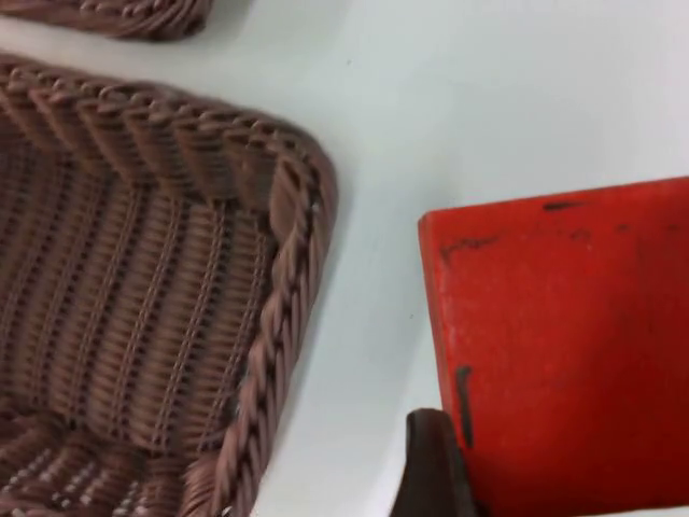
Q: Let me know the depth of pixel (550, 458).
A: Around 0.098 meters
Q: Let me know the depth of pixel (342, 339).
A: Around 0.320 meters
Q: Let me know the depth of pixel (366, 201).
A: Around 0.332 meters
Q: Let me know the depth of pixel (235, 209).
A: Around 0.327 meters
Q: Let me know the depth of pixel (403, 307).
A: Around 0.319 meters
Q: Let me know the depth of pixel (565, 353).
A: Around 0.099 meters
